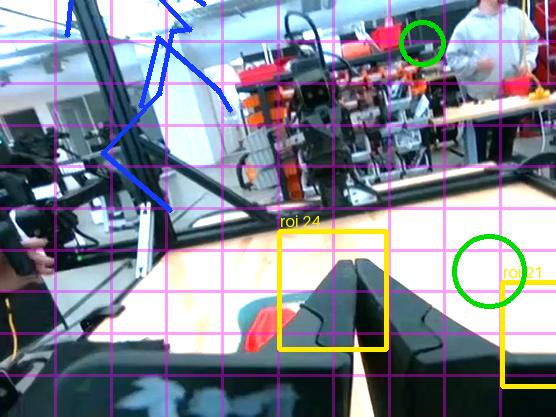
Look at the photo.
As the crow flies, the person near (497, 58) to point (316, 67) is 2194 millimetres.
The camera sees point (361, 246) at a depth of 587 millimetres.
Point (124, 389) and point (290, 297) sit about 353 millimetres from each other.
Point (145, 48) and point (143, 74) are 329 millimetres apart.
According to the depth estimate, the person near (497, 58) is 2200 millimetres from the camera.
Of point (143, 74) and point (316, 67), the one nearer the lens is point (316, 67).
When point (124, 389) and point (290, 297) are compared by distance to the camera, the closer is point (124, 389).
